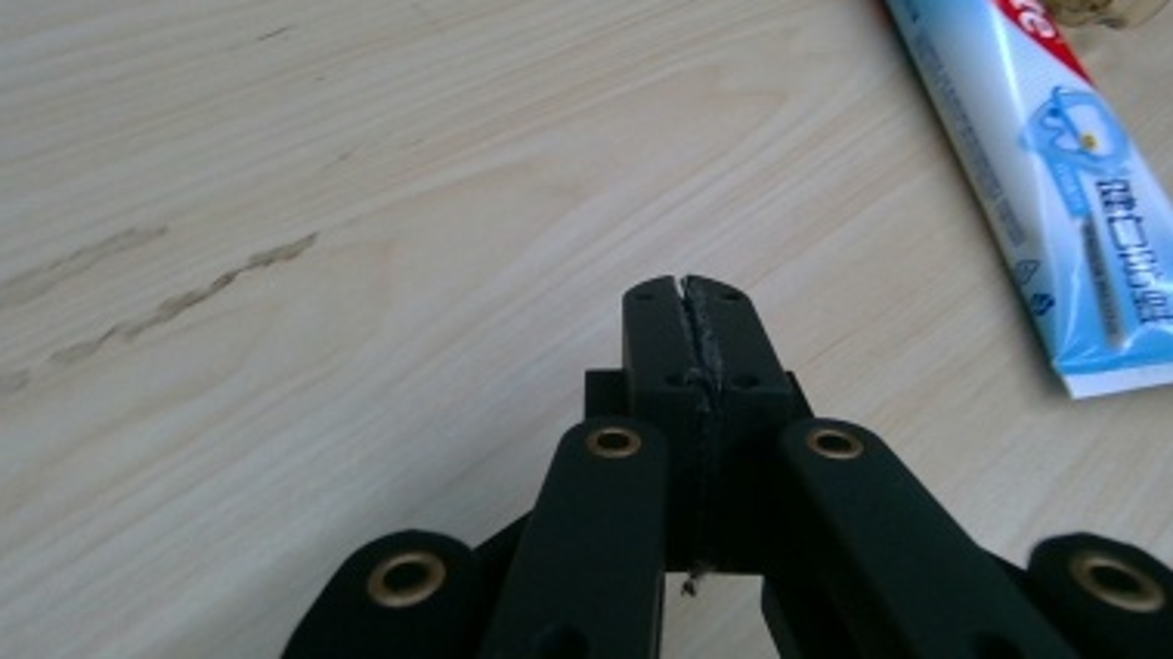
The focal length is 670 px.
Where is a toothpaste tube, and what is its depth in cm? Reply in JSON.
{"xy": [1140, 323], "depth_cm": 17.0}
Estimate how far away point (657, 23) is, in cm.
23.5
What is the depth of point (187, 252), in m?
0.168
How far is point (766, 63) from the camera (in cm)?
23.0
